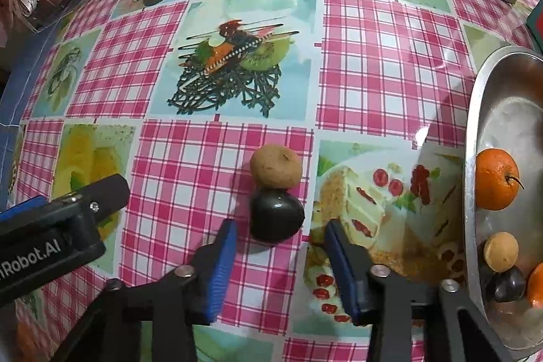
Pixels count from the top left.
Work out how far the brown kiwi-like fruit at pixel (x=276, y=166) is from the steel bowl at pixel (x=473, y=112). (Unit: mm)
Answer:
Around 110 millimeters.
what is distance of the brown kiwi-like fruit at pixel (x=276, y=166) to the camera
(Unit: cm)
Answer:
11.5 centimeters from the camera.
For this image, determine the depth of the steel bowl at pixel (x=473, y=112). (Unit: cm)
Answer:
About 9.6 centimeters.
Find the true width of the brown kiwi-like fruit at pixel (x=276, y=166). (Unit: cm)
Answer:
Roughly 2.6 centimeters.
